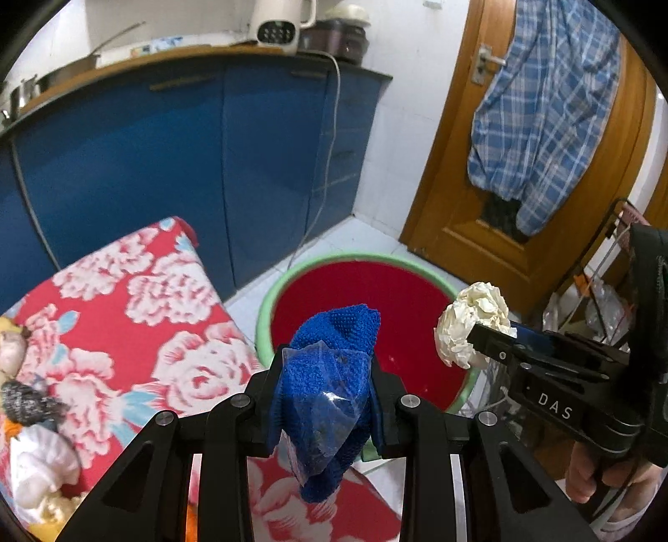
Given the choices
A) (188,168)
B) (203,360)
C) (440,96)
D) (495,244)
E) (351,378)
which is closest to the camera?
(351,378)

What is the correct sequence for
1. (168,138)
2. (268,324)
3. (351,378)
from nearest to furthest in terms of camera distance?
(351,378) → (268,324) → (168,138)

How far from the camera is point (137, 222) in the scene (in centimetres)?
43.5

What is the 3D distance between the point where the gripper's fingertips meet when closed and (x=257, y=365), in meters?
0.092

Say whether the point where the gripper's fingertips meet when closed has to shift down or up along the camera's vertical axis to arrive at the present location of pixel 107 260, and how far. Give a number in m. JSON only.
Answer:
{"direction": "up", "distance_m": 0.067}

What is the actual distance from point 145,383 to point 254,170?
62.6cm

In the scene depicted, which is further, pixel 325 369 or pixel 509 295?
pixel 509 295

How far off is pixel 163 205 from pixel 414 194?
39.97 inches

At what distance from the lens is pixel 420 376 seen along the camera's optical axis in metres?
0.363

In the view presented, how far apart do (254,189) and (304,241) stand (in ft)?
1.366

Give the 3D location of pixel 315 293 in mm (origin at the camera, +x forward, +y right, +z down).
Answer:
(340, -16, 12)

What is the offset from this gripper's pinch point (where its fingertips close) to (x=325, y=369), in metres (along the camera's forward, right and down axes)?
(-0.039, -0.001, -0.004)

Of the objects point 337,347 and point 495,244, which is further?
point 495,244

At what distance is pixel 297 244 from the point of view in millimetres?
1058

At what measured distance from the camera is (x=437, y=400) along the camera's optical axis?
0.265 meters

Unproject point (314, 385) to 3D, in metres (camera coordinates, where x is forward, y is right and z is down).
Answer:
(0.086, -0.005, 0.036)

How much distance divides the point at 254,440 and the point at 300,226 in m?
0.987

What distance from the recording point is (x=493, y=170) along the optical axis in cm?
74.2

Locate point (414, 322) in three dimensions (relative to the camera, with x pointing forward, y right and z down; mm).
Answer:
(363, 127, 55)

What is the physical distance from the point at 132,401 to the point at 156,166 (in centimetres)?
46.7

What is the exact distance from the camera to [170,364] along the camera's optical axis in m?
0.181

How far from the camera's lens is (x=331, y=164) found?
930mm

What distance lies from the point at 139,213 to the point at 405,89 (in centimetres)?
105.5

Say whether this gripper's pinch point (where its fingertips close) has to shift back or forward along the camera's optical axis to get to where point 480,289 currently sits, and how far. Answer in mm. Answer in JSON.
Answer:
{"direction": "forward", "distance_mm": 34}

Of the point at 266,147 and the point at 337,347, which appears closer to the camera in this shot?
the point at 337,347

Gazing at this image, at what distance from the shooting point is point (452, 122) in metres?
0.742

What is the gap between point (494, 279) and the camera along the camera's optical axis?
100.4cm
